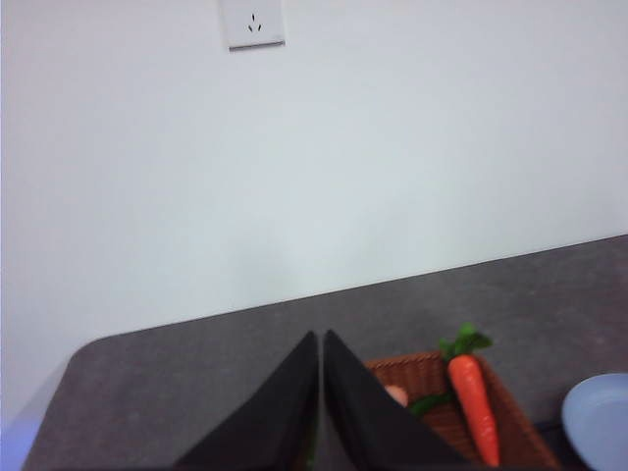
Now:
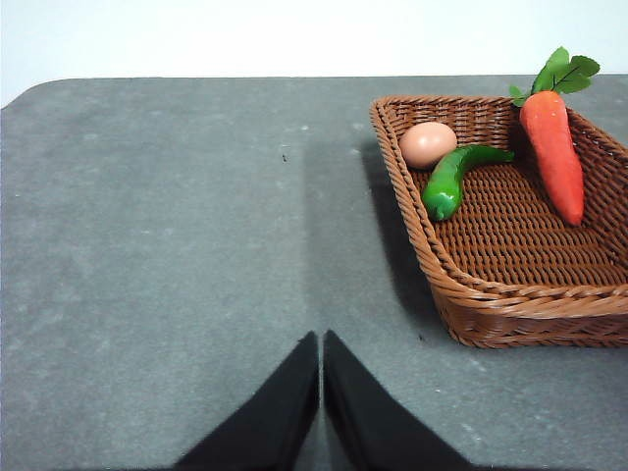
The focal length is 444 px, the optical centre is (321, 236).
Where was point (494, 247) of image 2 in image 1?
out of view
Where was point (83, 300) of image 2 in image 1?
out of view
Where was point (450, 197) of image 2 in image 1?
out of view
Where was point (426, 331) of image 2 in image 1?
out of view
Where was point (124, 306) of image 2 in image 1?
out of view
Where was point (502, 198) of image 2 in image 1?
hidden
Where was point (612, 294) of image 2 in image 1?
out of view
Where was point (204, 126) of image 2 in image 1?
[217, 385]
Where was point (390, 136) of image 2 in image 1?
hidden
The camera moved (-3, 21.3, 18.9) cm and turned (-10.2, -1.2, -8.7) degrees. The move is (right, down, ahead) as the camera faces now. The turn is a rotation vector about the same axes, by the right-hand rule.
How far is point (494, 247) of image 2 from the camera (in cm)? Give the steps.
Same point in image 1: out of view, so can't triangulate
Estimated depth ≈ 33.4 cm
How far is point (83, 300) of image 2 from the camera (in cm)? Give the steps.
Same point in image 1: out of view, so can't triangulate
Estimated depth ≈ 29.6 cm
